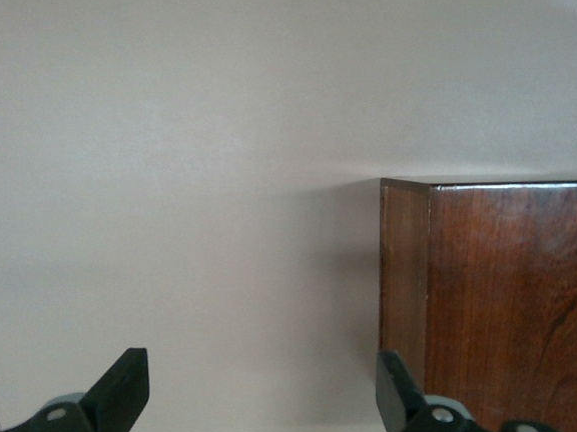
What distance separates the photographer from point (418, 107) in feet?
1.87

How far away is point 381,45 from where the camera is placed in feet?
1.84

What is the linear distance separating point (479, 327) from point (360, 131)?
1.029ft

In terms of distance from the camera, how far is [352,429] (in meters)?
0.64

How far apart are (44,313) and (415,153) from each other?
2.071 feet

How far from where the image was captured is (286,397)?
62.8 cm

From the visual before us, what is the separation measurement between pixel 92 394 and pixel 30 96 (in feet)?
1.98

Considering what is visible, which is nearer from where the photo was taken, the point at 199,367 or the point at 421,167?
the point at 421,167

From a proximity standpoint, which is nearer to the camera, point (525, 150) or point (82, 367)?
point (525, 150)

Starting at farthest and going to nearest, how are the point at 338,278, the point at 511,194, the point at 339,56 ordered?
the point at 338,278 > the point at 339,56 > the point at 511,194

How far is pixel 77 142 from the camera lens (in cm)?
57.8

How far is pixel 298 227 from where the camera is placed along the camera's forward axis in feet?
1.95

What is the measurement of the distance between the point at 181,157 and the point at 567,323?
0.52 m

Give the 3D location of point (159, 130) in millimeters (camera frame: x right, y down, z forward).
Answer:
(-191, -127, 576)

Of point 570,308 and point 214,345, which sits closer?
point 570,308

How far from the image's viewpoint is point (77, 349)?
2.030ft

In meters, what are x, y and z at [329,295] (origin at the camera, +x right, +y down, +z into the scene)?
(0.063, 0.125, 0.607)

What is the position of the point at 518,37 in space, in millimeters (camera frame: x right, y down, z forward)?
(329, -256, 558)

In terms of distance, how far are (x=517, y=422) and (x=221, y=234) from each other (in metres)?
0.52

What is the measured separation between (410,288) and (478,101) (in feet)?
1.03

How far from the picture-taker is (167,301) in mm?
608

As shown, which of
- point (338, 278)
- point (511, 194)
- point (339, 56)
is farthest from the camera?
point (338, 278)

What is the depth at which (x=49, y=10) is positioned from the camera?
1.821 ft
